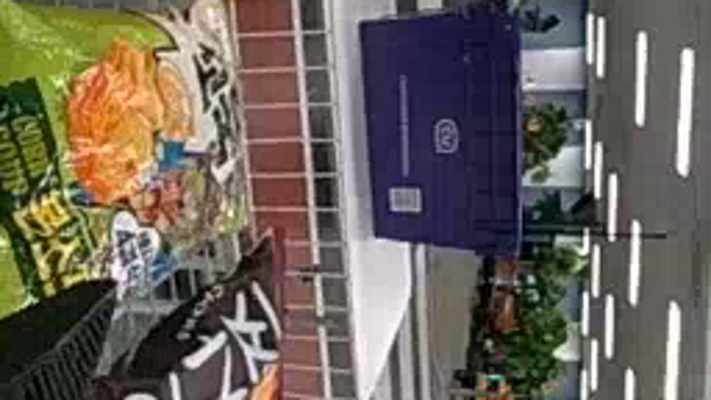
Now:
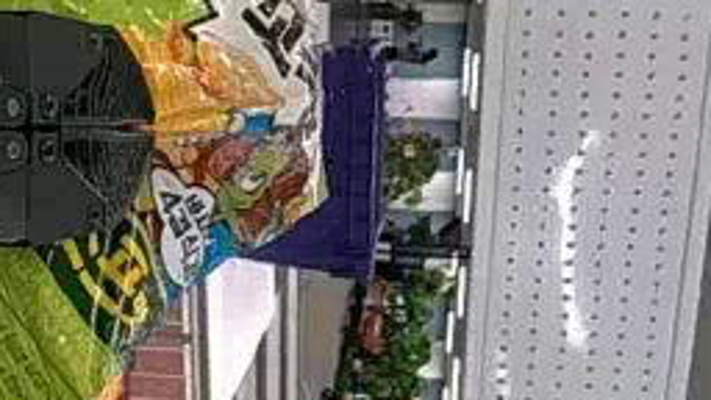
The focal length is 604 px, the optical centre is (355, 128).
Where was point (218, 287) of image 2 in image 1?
[355, 268]
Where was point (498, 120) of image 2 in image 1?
out of view
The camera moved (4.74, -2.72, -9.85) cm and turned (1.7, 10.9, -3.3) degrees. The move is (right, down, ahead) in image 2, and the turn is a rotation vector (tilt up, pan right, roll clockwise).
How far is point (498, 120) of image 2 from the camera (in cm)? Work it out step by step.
Match in image 1: out of view, so can't triangulate
Depth by eye: about 49.3 cm
